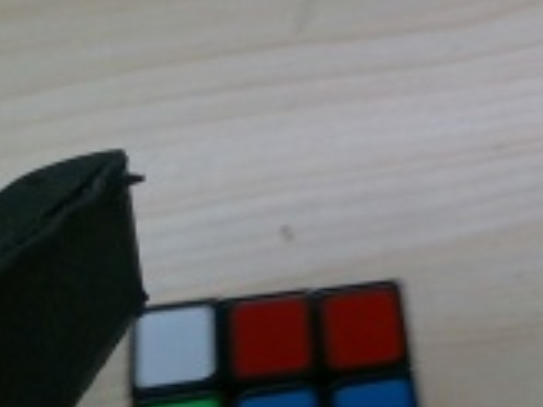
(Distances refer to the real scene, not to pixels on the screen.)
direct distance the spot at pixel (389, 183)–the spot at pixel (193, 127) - 7 centimetres
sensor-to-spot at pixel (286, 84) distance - 24 centimetres
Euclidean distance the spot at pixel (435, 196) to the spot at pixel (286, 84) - 6 centimetres
